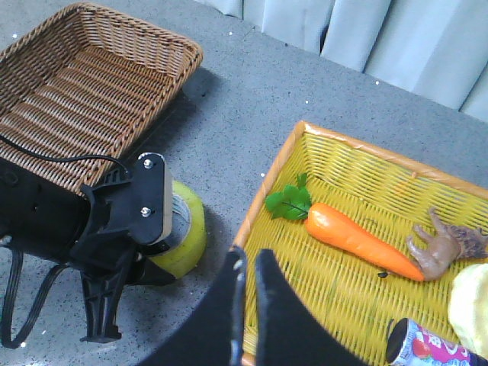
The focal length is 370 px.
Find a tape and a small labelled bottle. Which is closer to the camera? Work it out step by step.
Tape: pixel (178, 261), depth ≈ 38.5 cm
Small labelled bottle: pixel (412, 346), depth ≈ 34.4 cm
Comparison: 34.4 < 38.5
Answer: small labelled bottle
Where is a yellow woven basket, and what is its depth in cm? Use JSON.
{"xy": [382, 188], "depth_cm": 46.6}
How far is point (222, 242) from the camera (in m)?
0.45
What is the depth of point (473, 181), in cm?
52.0
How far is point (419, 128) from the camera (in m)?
0.57
